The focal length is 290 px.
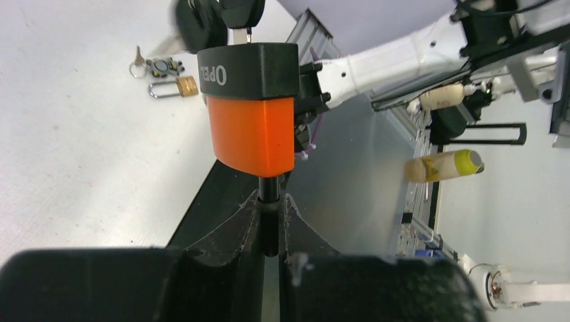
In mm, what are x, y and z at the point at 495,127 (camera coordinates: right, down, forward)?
(1159, -201, 1570)

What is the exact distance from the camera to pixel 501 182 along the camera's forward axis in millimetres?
2142

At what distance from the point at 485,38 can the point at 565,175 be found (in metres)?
2.193

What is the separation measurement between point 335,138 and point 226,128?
58.8 centimetres

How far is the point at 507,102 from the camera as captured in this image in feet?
7.798

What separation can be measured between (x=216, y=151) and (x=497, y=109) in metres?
2.999

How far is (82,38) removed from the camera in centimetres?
38.8

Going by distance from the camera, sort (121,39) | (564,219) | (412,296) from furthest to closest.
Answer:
1. (564,219)
2. (121,39)
3. (412,296)

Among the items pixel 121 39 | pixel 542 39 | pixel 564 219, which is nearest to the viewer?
pixel 542 39

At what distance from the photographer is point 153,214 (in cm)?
40.3

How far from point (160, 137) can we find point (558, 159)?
2530 millimetres

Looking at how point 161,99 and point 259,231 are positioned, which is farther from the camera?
point 161,99

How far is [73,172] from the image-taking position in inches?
14.01

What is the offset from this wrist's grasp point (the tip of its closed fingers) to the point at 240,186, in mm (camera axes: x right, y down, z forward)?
(-67, 19, 341)

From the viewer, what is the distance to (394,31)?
2.137ft

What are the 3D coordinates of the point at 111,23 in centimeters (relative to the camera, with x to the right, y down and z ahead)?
(-24.7, -20.3, 41.4)

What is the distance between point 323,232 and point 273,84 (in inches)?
21.37

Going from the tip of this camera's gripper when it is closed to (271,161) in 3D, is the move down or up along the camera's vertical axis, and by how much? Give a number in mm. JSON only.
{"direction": "up", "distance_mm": 18}

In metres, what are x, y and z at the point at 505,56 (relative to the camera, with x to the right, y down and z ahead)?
(0.270, -0.132, 0.350)

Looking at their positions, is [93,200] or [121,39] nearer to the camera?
[93,200]

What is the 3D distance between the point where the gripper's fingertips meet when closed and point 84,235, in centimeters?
31.9

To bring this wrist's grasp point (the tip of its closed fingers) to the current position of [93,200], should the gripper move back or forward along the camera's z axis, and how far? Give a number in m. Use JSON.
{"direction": "forward", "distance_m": 0.214}

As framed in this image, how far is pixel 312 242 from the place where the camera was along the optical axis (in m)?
0.083

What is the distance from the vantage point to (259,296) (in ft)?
0.342

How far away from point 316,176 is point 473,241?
205.2 centimetres

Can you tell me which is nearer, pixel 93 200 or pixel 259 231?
pixel 259 231

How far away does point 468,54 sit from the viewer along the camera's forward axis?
0.362 metres
